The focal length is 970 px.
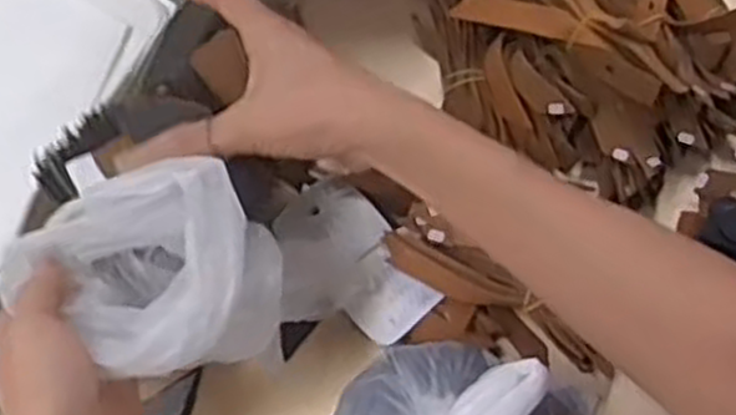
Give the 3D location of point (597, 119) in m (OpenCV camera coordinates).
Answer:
(0.130, -0.050, 0.540)

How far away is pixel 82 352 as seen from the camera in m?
0.44

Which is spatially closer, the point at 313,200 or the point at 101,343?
the point at 101,343

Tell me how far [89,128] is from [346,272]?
147mm

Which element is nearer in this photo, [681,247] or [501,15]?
[681,247]

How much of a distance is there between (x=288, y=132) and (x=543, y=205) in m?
0.13

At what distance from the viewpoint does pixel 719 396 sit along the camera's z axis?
0.37 m

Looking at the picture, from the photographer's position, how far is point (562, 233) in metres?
0.40

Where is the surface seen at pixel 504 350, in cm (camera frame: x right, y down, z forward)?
(7.5, 7.9, 52.4)

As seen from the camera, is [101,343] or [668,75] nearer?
[101,343]

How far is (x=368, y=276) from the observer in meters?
0.53

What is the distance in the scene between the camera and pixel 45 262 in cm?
48.1

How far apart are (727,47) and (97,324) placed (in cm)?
37.5

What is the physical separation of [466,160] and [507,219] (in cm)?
3.2

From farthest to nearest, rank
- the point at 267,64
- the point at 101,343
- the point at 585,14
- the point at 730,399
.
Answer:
the point at 585,14, the point at 267,64, the point at 101,343, the point at 730,399

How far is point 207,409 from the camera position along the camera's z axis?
551mm

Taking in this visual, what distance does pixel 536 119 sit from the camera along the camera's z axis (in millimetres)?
549

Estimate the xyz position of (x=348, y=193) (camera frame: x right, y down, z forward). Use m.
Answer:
(-0.011, -0.008, 0.561)

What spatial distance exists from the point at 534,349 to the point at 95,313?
0.23 m

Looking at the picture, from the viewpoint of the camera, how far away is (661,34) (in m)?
0.55

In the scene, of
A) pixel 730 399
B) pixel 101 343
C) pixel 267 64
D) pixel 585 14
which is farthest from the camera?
pixel 585 14

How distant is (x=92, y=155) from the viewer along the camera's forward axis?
0.50 metres

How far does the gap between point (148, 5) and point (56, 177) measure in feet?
0.41
